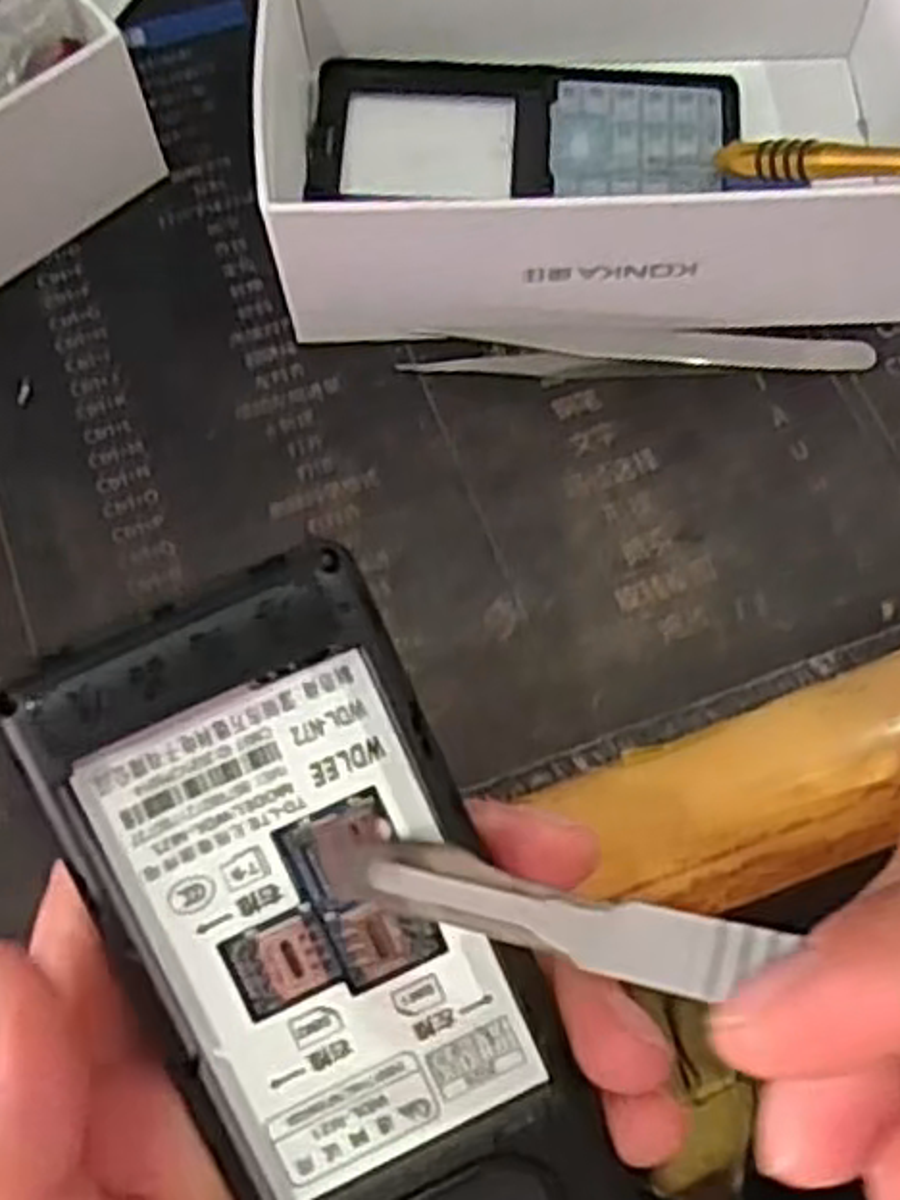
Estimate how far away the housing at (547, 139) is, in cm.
35.2
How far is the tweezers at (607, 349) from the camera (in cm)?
32.5
